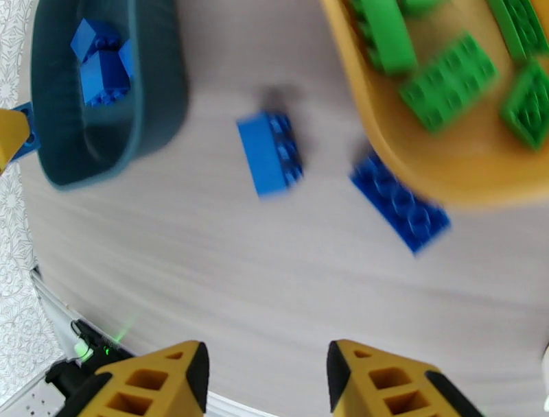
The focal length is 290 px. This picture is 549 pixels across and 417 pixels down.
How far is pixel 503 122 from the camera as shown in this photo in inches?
4.94

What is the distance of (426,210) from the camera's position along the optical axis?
149 millimetres

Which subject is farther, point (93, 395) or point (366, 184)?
point (366, 184)

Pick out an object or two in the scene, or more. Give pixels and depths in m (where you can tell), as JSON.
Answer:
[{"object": "teal container", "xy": [157, 89], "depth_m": 0.153}, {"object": "yellow container", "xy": [412, 158]}]

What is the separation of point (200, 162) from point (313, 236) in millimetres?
100

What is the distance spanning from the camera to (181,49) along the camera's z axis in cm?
18.5

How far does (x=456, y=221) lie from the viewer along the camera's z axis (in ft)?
0.531

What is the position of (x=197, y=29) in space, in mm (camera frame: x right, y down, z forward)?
(-56, -137, 178)

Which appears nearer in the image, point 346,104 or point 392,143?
point 392,143

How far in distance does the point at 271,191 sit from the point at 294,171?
0.059 feet

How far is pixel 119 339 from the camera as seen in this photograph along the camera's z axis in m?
0.360

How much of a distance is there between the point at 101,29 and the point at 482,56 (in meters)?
0.288

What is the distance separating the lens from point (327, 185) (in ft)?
0.609

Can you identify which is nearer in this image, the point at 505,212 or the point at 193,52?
the point at 505,212

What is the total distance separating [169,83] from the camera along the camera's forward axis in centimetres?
16.7

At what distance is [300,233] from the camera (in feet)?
0.667

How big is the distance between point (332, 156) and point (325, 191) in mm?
23

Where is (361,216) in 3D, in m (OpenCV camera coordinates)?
(0.058, 0.003, 0.184)
